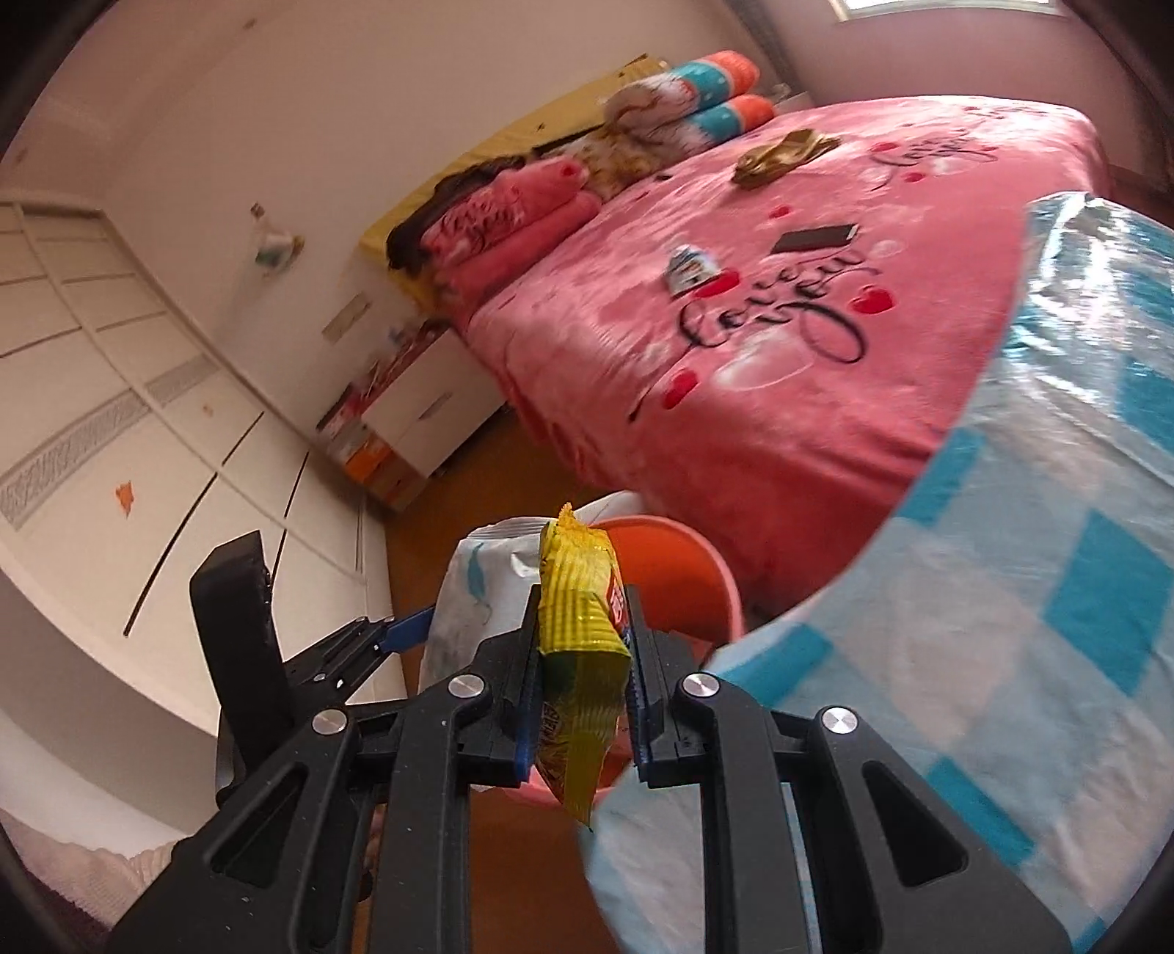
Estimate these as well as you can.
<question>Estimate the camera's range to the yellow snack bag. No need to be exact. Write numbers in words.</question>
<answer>Nine centimetres</answer>
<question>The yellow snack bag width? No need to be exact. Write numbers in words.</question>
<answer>Two centimetres</answer>
